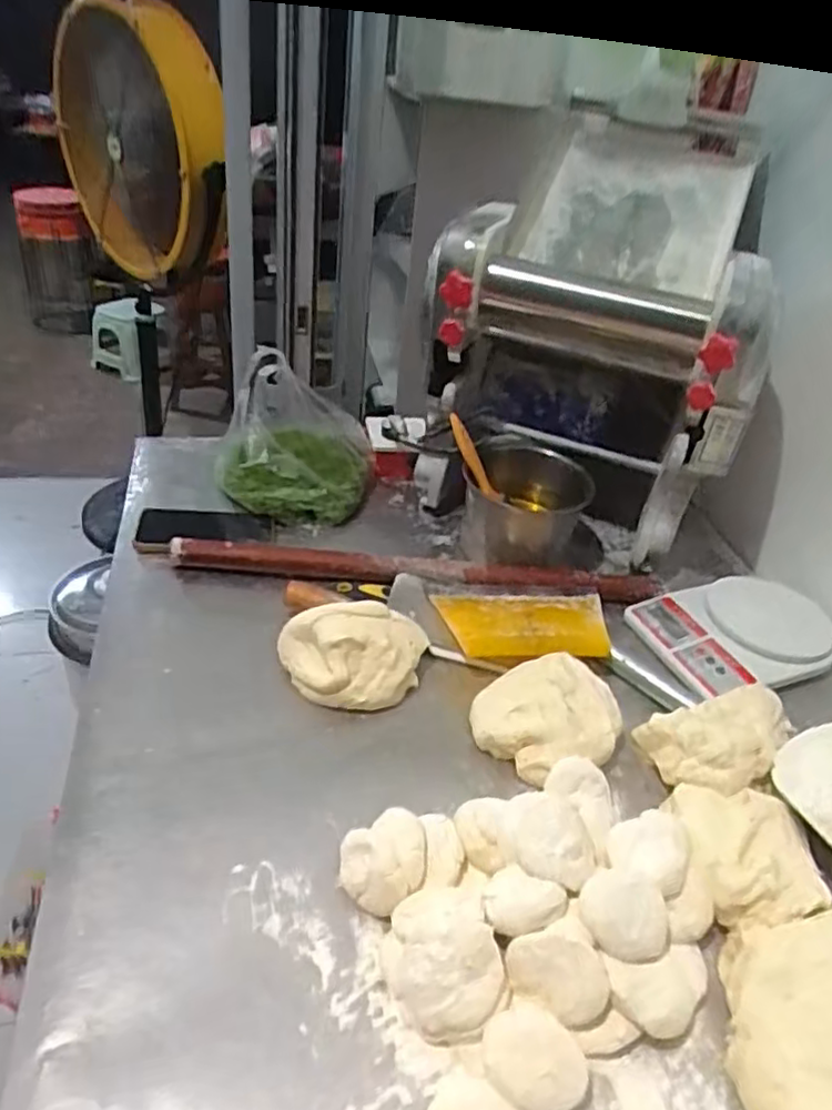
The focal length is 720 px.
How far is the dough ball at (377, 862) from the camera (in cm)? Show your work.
Endpoints: (388, 808), (388, 918)
True size: about 8.2 cm
Size in the image = 918 - 808 = 110 px
Distance = focal length * true size / size in the image = 720 * 8.2 / 110 = 53.7 cm
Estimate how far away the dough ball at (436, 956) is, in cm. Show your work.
Endpoints: (443, 888), (443, 1044)
True size: about 10.5 cm
Size in the image = 1044 - 888 = 156 px
Distance = focal length * true size / size in the image = 720 * 10.5 / 156 = 48.5 cm
